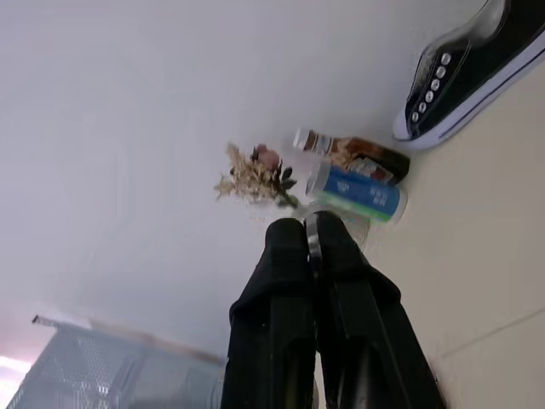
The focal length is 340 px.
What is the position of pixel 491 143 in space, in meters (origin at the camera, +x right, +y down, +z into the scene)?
(0.251, -0.070, 0.376)

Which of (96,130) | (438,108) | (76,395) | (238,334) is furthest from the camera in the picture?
(76,395)

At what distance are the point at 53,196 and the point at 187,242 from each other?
1.188 ft

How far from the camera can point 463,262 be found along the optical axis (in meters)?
0.35

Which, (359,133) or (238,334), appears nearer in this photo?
(238,334)

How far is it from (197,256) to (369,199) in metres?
0.58

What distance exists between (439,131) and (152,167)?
0.60 metres

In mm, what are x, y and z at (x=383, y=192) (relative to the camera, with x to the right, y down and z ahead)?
(177, -20, 519)

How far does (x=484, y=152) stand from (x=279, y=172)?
1.102 ft

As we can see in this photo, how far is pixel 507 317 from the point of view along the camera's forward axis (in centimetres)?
28.3

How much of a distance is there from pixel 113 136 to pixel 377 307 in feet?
2.66

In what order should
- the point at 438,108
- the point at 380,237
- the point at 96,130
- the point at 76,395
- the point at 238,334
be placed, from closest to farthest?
1. the point at 238,334
2. the point at 438,108
3. the point at 380,237
4. the point at 96,130
5. the point at 76,395

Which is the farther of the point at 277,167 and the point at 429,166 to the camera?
the point at 277,167

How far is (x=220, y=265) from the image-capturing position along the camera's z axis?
973 mm

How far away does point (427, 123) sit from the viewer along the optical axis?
467 mm

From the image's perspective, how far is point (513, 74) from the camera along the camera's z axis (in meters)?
0.36

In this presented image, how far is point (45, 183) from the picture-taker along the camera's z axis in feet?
2.77

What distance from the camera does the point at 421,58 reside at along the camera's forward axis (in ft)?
1.41

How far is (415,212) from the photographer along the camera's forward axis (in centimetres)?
48.7

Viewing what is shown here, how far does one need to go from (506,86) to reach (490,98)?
0.064ft

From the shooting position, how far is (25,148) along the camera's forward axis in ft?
2.62

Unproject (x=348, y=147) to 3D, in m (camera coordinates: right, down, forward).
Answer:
(0.130, -0.093, 0.546)

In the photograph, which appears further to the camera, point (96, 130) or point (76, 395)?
point (76, 395)
